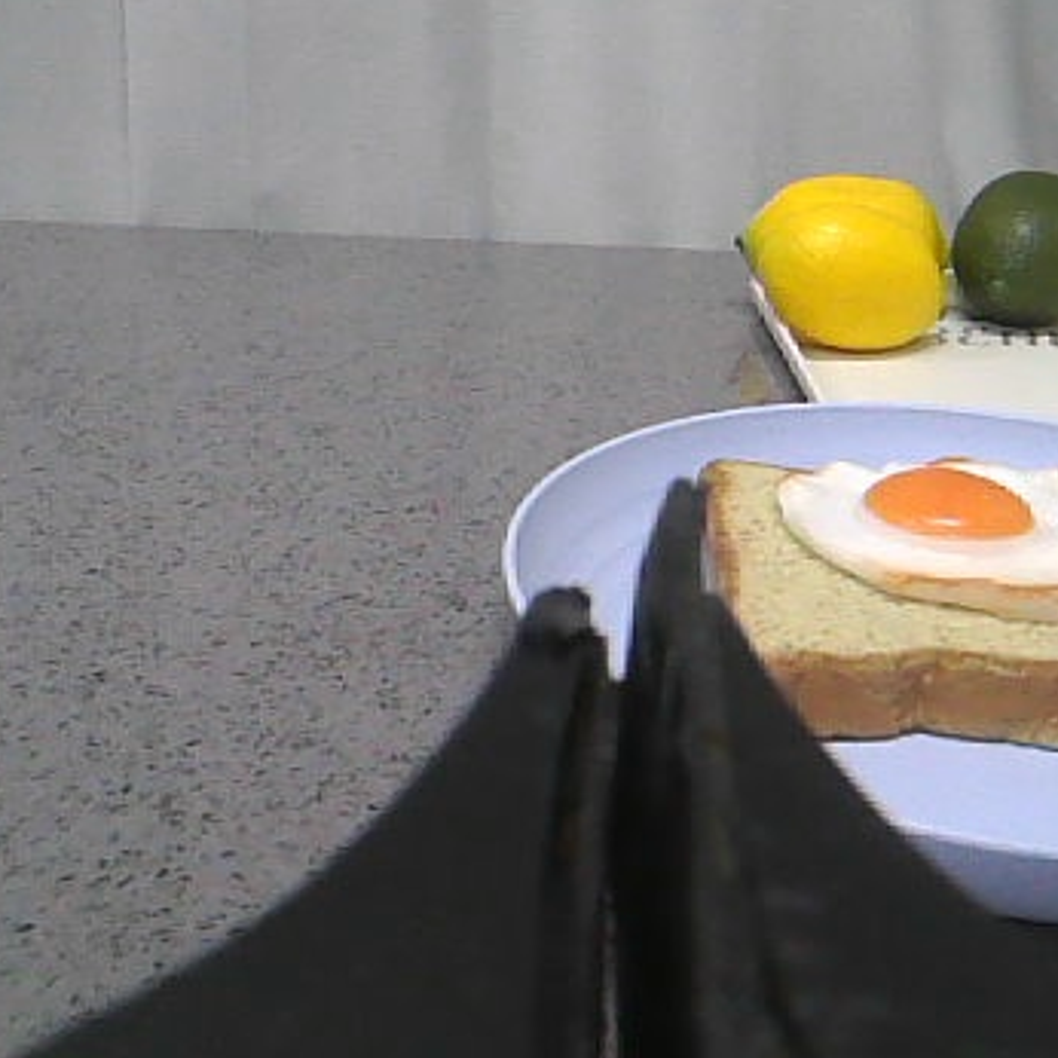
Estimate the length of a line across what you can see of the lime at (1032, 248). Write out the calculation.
Real span: about 6.7 cm
Edge pixels: (1032, 172), (1032, 325)
Span in the image = 325 - 172 = 153 px
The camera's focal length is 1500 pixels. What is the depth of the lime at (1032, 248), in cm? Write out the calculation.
Distance = focal length * real span / span in the image = 1500 * 6.7 / 153 = 65.7 cm
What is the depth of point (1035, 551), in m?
0.34
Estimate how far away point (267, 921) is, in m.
0.07
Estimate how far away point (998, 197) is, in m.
0.66
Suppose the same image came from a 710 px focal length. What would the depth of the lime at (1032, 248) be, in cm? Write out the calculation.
Distance = focal length * real span / span in the image = 710 * 6.7 / 153 = 31.1 cm
